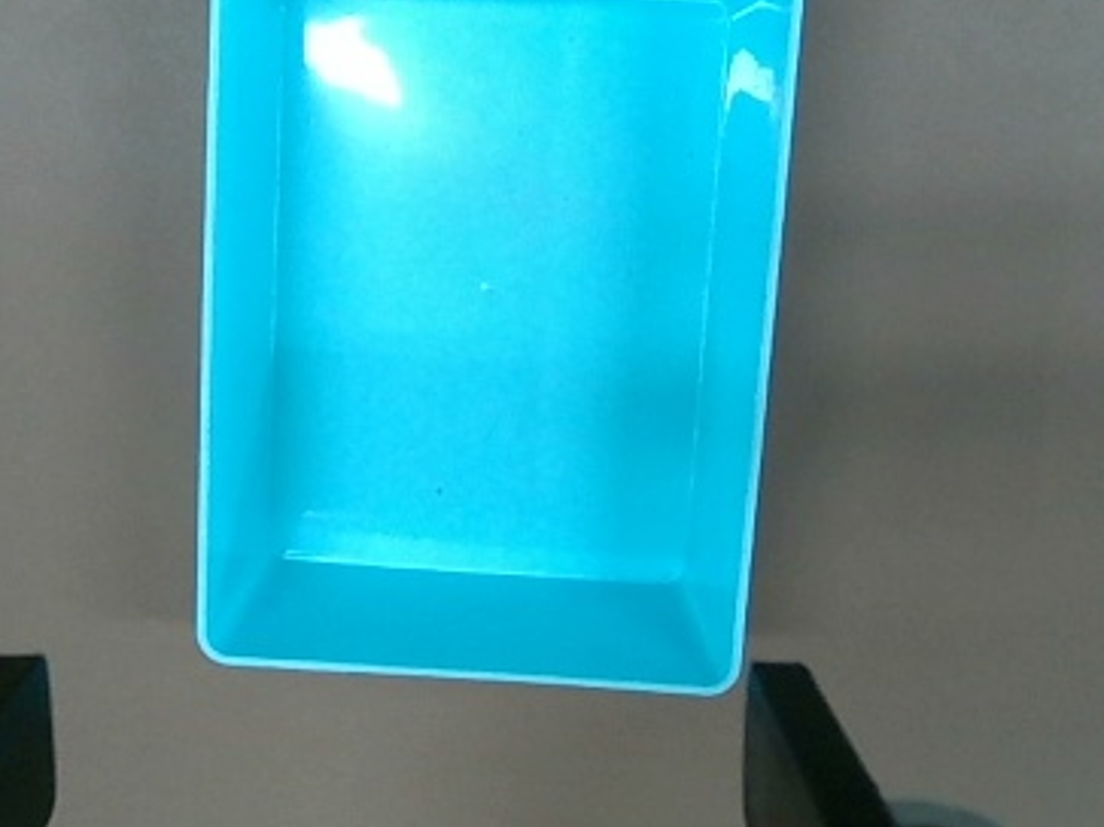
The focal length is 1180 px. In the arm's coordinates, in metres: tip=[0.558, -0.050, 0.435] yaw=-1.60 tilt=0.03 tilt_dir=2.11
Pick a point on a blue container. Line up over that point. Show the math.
Blue container: pixel (500, 156)
Where the gripper would land: (475, 315)
Gap right in the image ≈ 0.014 m
Gap up in the image ≈ 0.080 m
Image right, in the arm's axes = (cos(yaw), sin(yaw)) = (cos(-1.60), sin(-1.60)) = (-0.029, -1.000)
Image up, in the arm's axes = (-sin(yaw), cos(yaw)) = (1.000, -0.029)
Move = gap right * image right + gap up * image up = 0.014 * (-0.029, -1.000) + 0.080 * (1.000, -0.029) = (0.080, -0.016) m
Goal = tip + move = (0.558, -0.050) + (0.080, -0.016) = (0.638, -0.066) m
Distance to move = sqrt(0.080^2 + (-0.016)^2) = 0.082 m
Lined up already (within 0.02 m)? 0.082 >= 0.02, so no
